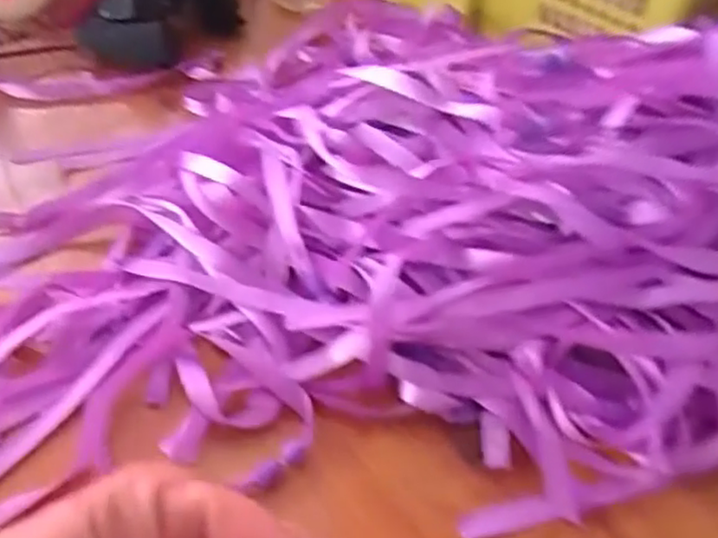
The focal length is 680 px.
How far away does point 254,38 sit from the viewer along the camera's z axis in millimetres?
578

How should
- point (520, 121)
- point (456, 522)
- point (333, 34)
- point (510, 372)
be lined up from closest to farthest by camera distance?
1. point (456, 522)
2. point (510, 372)
3. point (520, 121)
4. point (333, 34)

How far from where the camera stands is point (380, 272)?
0.305 meters

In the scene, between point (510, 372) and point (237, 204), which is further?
point (237, 204)

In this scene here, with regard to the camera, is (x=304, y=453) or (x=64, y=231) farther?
(x=64, y=231)

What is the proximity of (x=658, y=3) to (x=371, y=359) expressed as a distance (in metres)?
0.273

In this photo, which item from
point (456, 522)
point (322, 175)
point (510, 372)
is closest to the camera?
point (456, 522)

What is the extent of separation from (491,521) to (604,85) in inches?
8.13

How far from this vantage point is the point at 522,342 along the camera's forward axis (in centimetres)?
28.3

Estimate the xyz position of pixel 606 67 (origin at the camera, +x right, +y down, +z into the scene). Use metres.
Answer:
(0.118, -0.096, 0.338)

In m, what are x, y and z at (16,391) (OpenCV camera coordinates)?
(-0.152, 0.055, 0.290)

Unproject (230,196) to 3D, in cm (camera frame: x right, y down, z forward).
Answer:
(-6.3, -3.5, 32.8)

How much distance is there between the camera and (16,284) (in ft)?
1.096

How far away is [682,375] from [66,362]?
0.258m

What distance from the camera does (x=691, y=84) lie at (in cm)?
30.8

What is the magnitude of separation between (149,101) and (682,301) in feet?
1.187

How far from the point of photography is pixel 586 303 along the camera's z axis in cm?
28.1

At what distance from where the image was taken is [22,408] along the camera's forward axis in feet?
0.939

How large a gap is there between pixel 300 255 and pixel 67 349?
11.7cm

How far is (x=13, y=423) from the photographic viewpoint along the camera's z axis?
0.282 metres

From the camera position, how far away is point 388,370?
0.957 feet

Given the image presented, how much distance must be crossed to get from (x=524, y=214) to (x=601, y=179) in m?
0.034

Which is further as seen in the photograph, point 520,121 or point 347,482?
point 520,121
